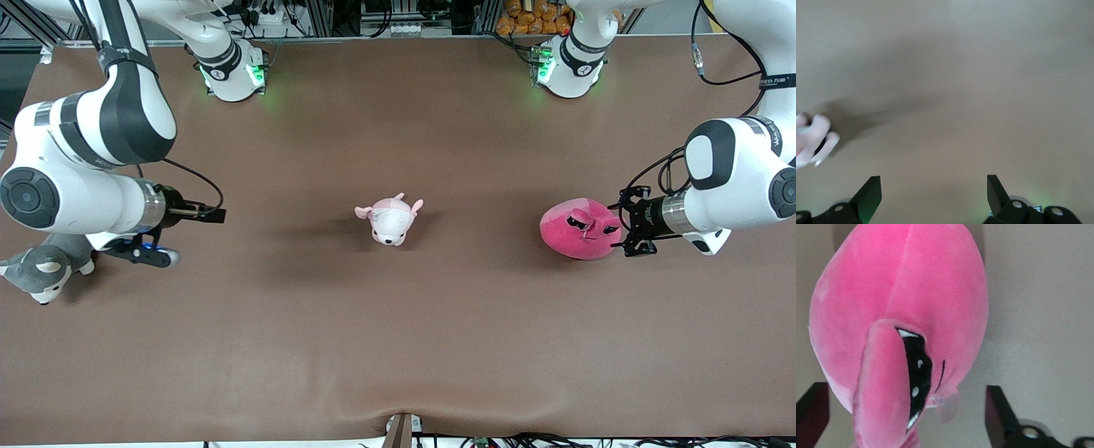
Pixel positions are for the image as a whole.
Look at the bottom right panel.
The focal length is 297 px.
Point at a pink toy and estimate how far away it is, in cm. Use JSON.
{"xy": [901, 283], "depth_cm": 18.0}
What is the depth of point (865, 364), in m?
0.139
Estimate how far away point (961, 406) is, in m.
0.365
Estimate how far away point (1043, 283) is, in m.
0.286
